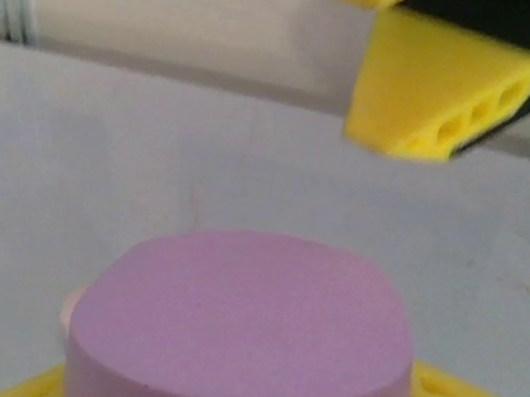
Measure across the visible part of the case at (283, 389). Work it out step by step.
Real span ≈ 3.5 cm
Edges: (66, 389), (409, 389)
Apparent span = 409 - 66 = 343 px
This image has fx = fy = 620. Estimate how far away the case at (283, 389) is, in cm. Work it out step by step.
Depth = focal length × real span / apparent span = 620 × 3.5 / 343 = 6.3 cm
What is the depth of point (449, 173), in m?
0.551
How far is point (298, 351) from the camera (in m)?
0.062
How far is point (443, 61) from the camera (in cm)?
19.0
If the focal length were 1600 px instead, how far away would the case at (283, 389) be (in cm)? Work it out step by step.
Depth = focal length × real span / apparent span = 1600 × 3.5 / 343 = 16.3 cm
